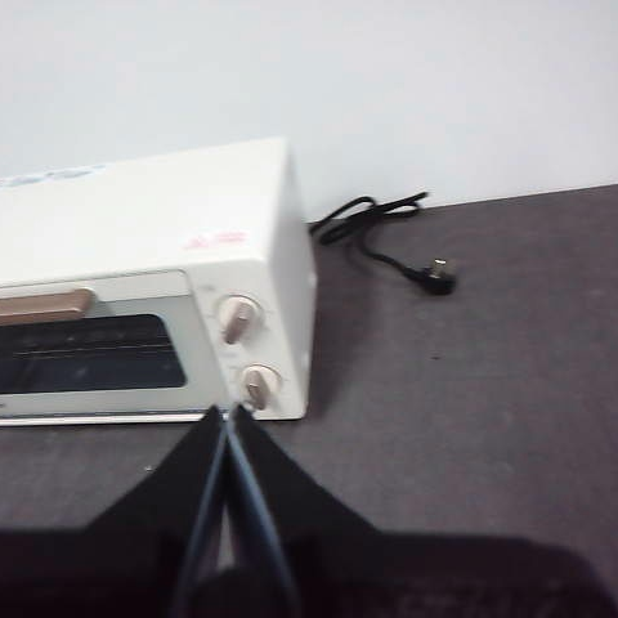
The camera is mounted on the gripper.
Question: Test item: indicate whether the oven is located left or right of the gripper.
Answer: left

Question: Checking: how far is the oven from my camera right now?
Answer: around 0.454 metres

